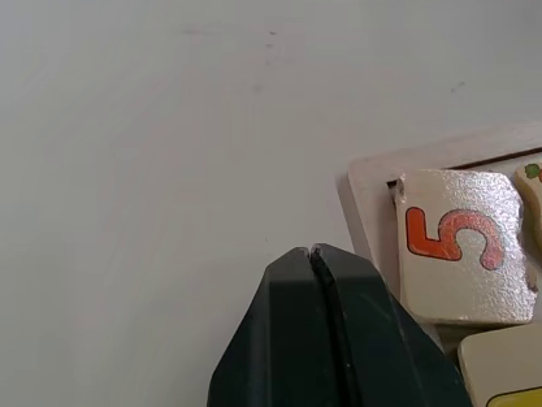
Q: How far away does the spot at [255, 237] sit from the point where this was shot?
A: Roughly 5.0in.
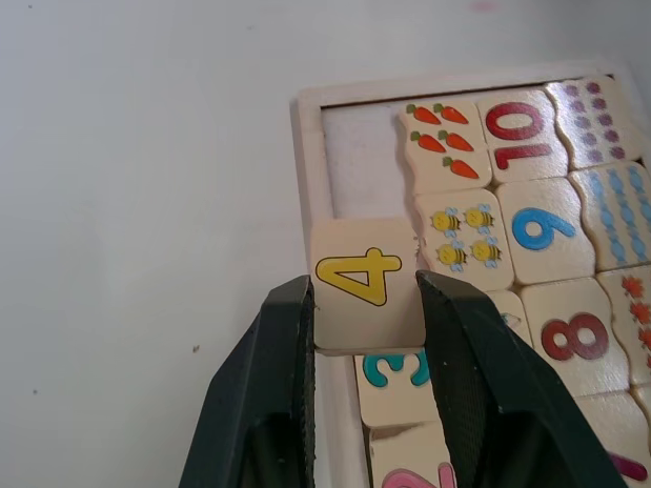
Q: How far away does the spot at [346, 166] sit from the point where this was shot?
A: Roughly 5.9in.
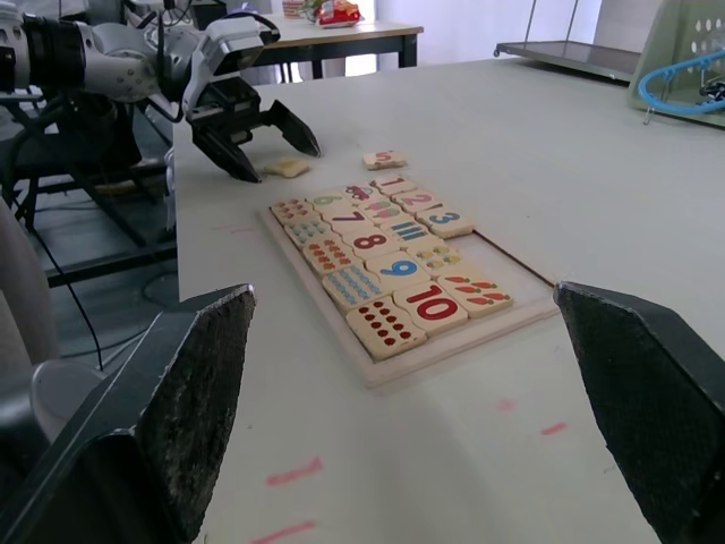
Q: How far away does the spot at [408, 333] sit from the point where this was shot?
A: Roughly 8.4in.
